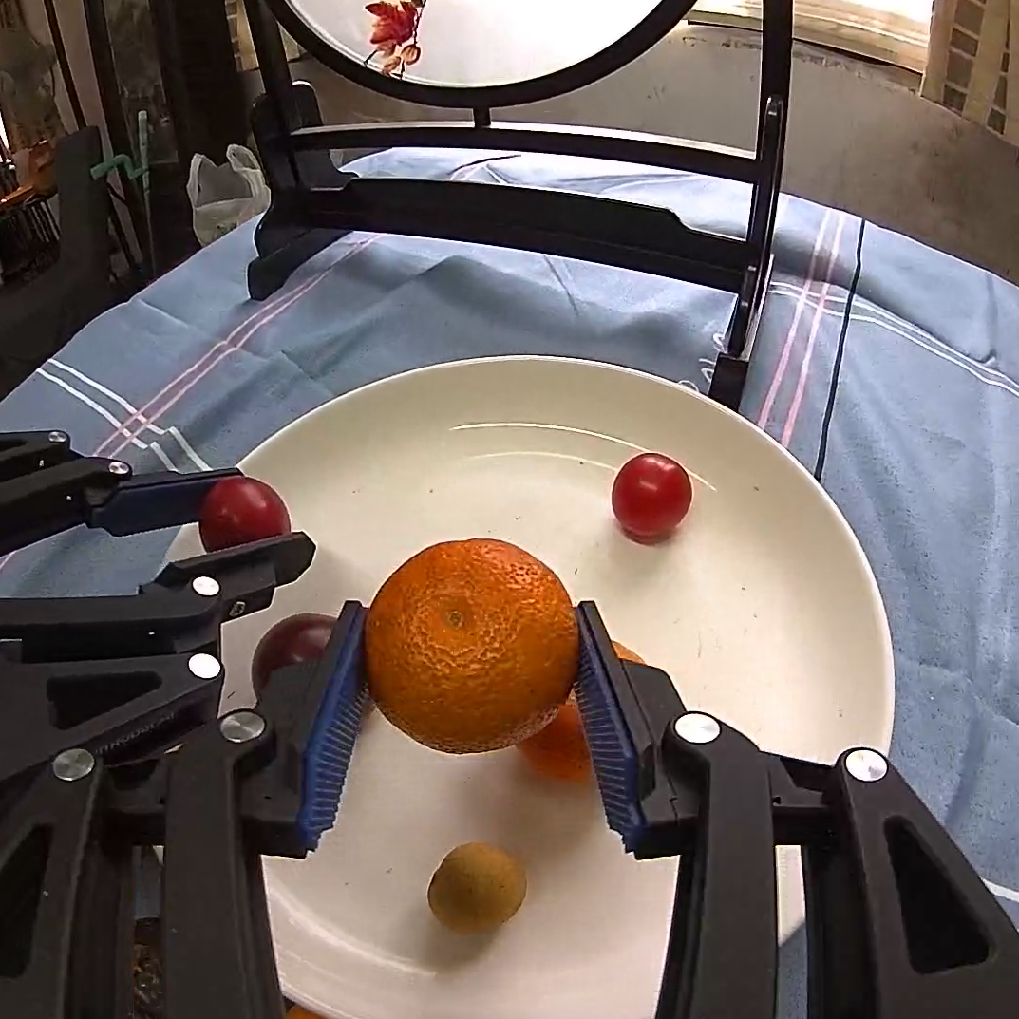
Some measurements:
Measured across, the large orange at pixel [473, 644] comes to 40 mm.
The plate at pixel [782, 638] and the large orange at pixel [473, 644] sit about 131 mm from each other.
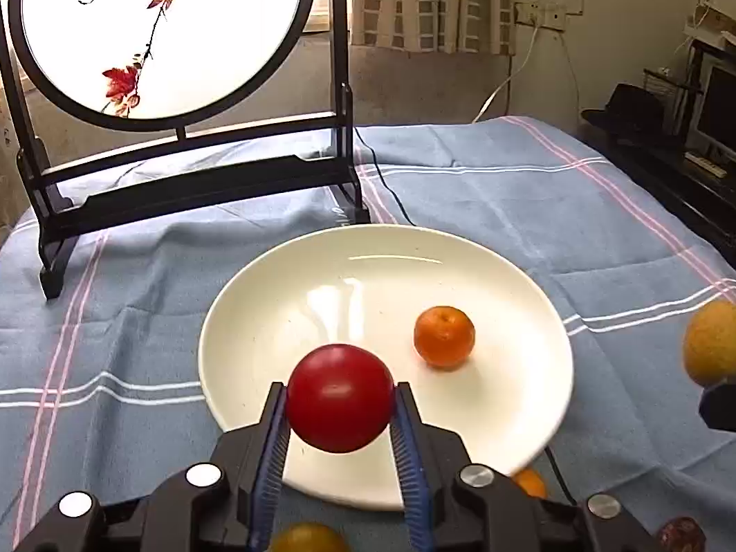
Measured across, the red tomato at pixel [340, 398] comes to 28 mm.
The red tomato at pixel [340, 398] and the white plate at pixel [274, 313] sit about 230 mm from each other.
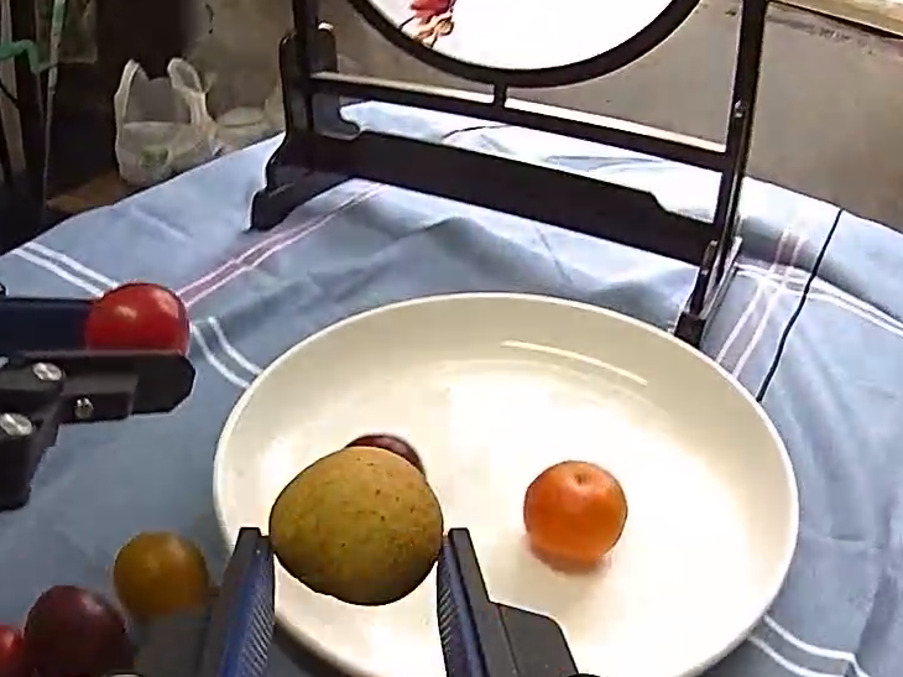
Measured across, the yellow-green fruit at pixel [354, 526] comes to 26 mm.
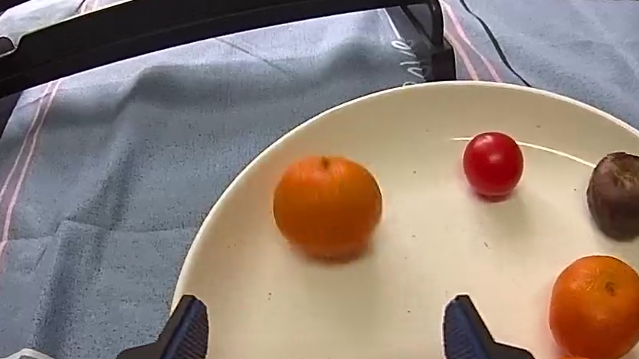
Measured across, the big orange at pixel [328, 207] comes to 46 mm.
